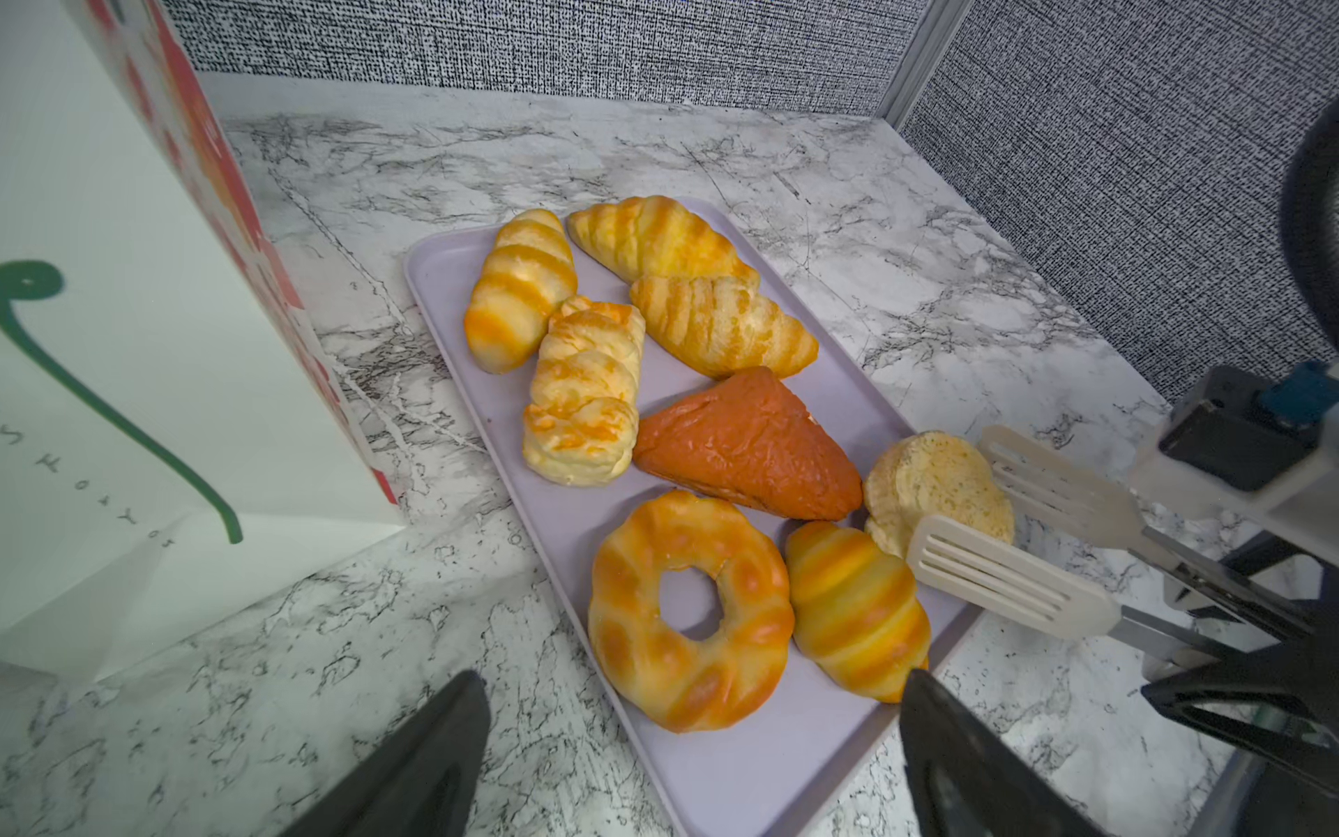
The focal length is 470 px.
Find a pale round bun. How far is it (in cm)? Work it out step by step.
Position in the image: (935, 478)
Edge pixels: (863, 499), (997, 485)
Size in the image = √((997 - 863)² + (499 - 485)²) = 135 px
Real size ≈ 8.1 cm
Distance = focal length × real size / size in the image = 470 × 8.1 / 135 = 28.2 cm
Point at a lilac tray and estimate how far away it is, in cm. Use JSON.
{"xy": [448, 290], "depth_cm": 30.9}
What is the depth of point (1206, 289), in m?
0.51
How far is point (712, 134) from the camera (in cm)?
53.3
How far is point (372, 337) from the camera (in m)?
0.28
